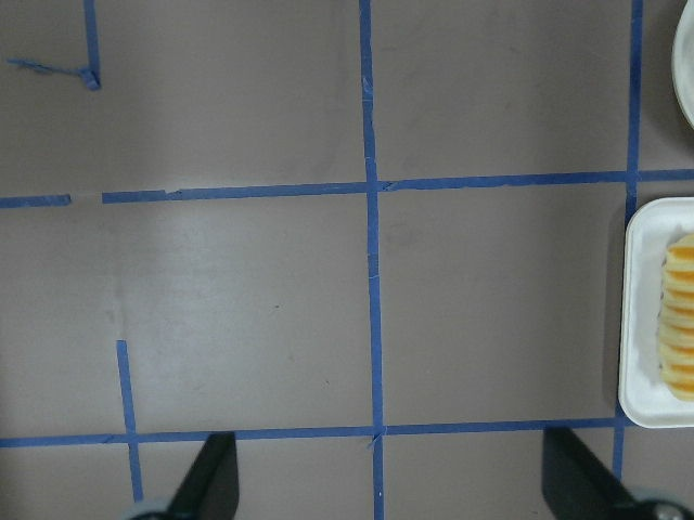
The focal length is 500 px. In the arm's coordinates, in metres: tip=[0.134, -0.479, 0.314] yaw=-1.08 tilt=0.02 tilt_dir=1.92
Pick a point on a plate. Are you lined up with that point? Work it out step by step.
Plate: pixel (664, 221)
Spot straight below the gripper: (370, 290)
Error right in the picture ≈ 0.275 m
Error up in the picture ≈ 0.062 m
Picture right, in the arm's axes = (cos(yaw), sin(yaw)) = (cos(-1.08), sin(-1.08)) = (0.471, -0.882)
Picture up, in the arm's axes = (-sin(yaw), cos(yaw)) = (0.882, 0.471)
Move = error right × picture right + error up × picture up = 0.275 × (0.471, -0.882) + 0.062 × (0.882, 0.471) = (0.184, -0.213) m
New position = tip + move = (0.134, -0.479) + (0.184, -0.213) = (0.318, -0.692) m
Length of the move = √(0.184² + (-0.213)²) = 0.281 m
Lined up (within 0.02 m)? 0.281 ≥ 0.02, so no
